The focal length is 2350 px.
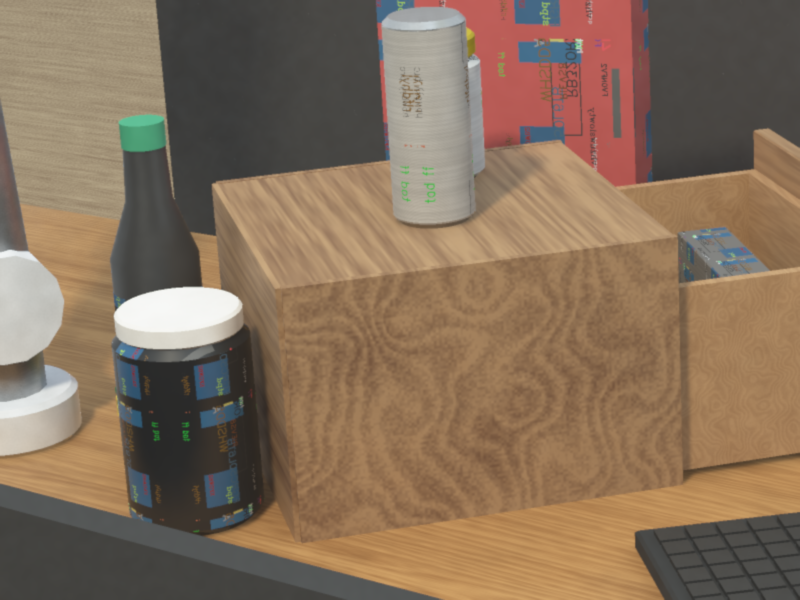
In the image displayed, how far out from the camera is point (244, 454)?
1.468 m

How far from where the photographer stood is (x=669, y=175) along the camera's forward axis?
2.076m

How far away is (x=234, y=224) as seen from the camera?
1.539 meters

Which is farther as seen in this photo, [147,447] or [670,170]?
[670,170]

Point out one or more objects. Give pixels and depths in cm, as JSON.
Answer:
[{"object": "jar", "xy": [188, 410], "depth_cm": 143.9}]

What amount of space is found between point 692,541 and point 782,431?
0.526 feet

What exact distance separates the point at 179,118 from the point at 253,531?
993 millimetres

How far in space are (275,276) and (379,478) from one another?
0.468ft

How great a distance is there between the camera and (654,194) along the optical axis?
1.689 metres

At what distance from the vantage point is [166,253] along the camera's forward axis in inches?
60.93

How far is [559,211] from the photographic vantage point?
1.515 metres

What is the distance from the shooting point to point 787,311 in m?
1.494

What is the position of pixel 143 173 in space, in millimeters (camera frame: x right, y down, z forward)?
(-168, -83, 1540)

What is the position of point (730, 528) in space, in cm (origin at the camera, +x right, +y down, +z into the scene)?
(19.7, 13.6, 139.7)

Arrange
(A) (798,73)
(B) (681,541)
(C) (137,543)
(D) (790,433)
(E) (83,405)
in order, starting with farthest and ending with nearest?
(A) (798,73) → (E) (83,405) → (D) (790,433) → (B) (681,541) → (C) (137,543)

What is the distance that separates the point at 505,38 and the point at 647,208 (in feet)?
0.533

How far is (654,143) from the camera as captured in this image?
207.5cm

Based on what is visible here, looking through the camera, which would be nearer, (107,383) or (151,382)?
(151,382)
